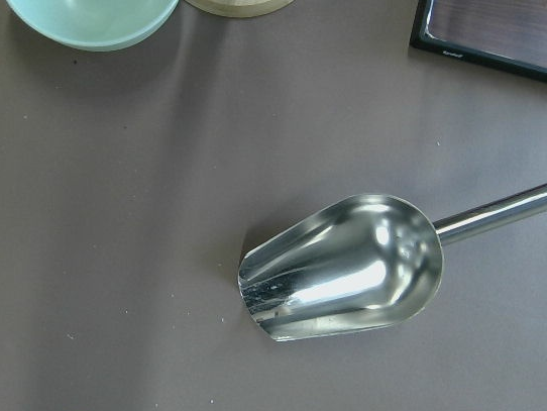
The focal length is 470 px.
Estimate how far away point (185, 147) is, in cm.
37.2
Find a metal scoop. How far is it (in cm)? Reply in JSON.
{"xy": [346, 281], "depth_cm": 35.0}
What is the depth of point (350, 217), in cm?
34.6
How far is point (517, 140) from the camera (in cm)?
38.4
